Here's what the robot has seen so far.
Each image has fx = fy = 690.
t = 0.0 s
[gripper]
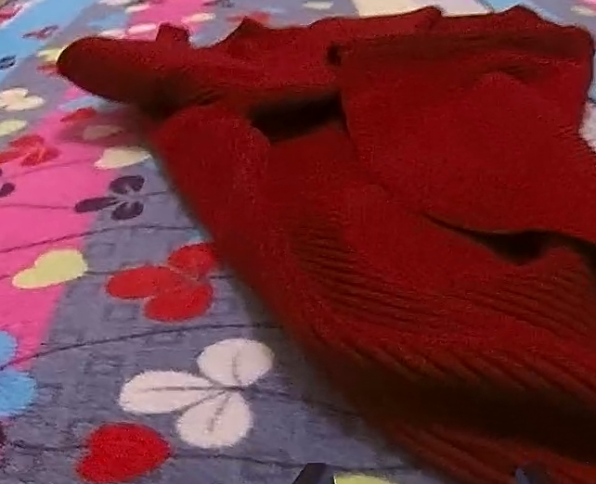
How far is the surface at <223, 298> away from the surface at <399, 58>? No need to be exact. About 28 cm
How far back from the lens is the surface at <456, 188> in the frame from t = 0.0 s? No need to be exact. About 41 cm
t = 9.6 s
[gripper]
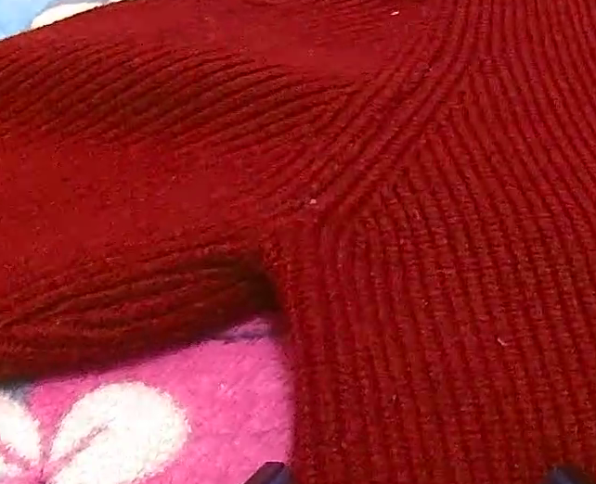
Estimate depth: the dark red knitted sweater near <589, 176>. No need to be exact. About 20 cm
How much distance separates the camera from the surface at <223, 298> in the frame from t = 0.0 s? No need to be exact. About 35 cm
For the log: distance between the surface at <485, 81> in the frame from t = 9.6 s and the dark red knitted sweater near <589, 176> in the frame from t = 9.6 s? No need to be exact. About 6 cm
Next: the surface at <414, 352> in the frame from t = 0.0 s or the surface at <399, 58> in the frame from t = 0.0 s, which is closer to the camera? The surface at <414, 352> in the frame from t = 0.0 s
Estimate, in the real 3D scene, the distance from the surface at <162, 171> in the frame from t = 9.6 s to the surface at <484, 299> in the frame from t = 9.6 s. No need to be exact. About 11 cm
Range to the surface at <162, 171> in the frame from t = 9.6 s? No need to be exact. About 22 cm
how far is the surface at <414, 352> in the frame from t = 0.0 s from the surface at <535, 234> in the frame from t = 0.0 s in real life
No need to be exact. About 13 cm
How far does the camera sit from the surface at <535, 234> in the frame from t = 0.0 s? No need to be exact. About 34 cm
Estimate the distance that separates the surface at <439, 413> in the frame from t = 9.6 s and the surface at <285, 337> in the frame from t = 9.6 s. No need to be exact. About 5 cm
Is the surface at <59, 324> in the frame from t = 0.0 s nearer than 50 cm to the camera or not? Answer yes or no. Yes
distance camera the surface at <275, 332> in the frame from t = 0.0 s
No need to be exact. About 32 cm
